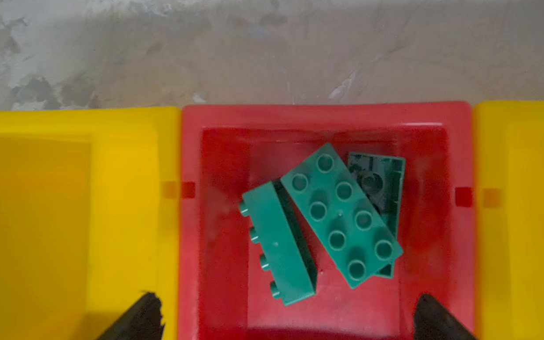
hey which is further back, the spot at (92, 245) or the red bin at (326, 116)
Of the spot at (92, 245) and the red bin at (326, 116), the one sitting further away is the spot at (92, 245).
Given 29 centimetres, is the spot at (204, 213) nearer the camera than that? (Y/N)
Y
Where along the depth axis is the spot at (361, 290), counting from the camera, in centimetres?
From the lens, the spot at (361, 290) is about 19.1 centimetres away.
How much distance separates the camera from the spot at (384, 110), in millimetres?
From where the picture was taken, the spot at (384, 110) is about 116 millimetres away.
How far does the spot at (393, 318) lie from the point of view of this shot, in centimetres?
The spot at (393, 318) is at a depth of 18.7 centimetres.
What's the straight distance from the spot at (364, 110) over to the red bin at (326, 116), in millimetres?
distance from the spot at (364, 110) to the red bin at (326, 116) is roughly 15 millimetres
